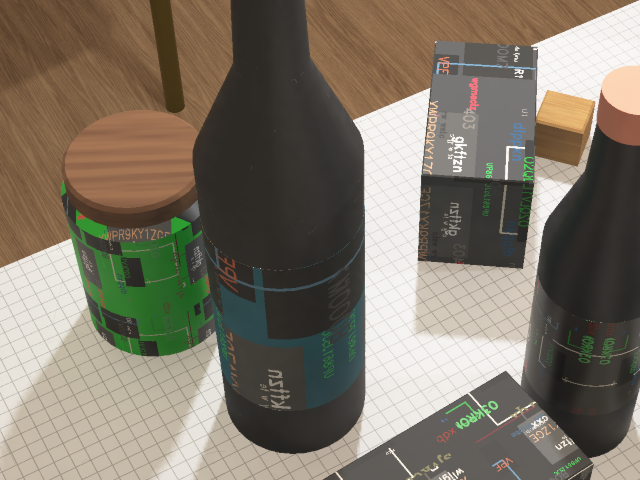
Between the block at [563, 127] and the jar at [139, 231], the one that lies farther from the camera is the block.
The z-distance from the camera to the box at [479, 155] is 74.9cm.
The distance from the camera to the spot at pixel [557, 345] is 64.4cm.
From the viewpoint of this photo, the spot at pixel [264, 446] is 71.2cm away.
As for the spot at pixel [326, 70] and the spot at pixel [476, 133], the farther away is the spot at pixel [326, 70].
